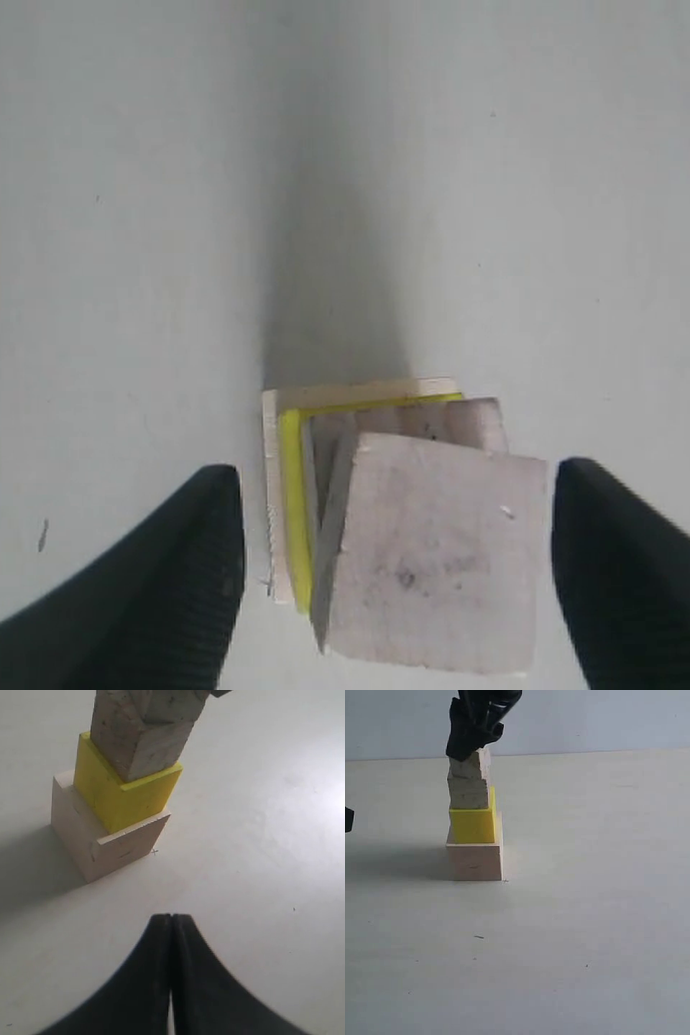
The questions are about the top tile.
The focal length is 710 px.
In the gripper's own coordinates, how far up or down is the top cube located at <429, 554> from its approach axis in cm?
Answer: In the wrist view, the vertical jog that puts the tool tip in line with the top cube located at <429, 554> is 1.6 centimetres down.
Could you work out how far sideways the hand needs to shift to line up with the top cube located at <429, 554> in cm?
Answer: Laterally, the top cube located at <429, 554> lies away from the gripper tips by 0.6 centimetres right.
